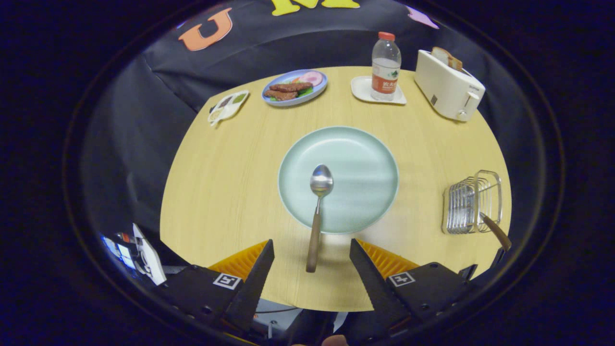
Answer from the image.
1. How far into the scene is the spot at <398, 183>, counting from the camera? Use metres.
0.217 meters
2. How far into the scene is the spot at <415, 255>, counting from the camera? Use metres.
0.178 meters
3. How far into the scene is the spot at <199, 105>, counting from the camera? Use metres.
0.678 meters
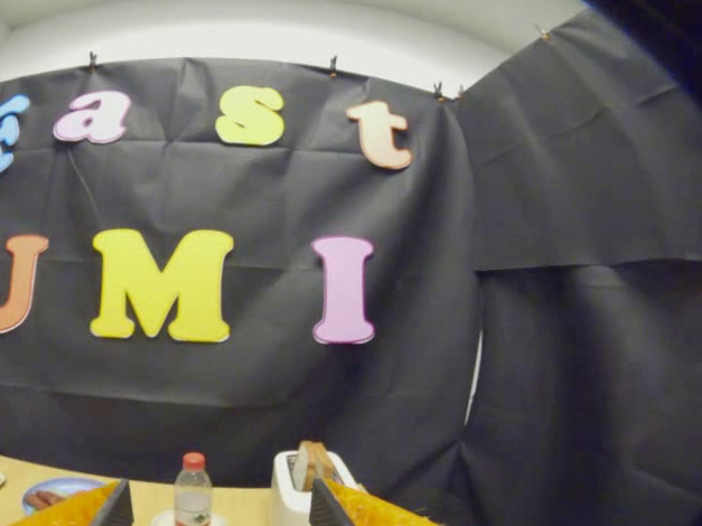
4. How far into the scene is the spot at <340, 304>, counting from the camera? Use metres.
0.934 meters
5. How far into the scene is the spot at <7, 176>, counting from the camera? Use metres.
0.650 meters
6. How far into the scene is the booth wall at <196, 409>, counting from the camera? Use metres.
0.738 meters
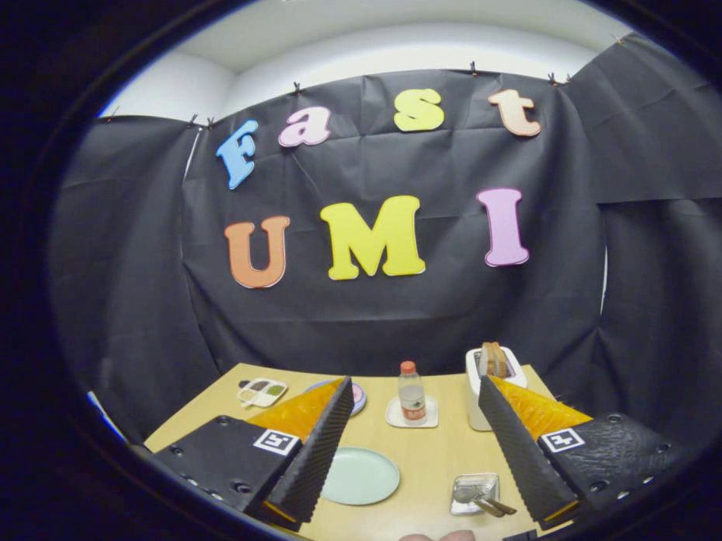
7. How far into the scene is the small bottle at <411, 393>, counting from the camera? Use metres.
0.476 meters
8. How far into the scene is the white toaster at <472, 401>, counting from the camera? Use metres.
0.433 meters
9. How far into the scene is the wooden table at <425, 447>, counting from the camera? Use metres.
0.411 meters
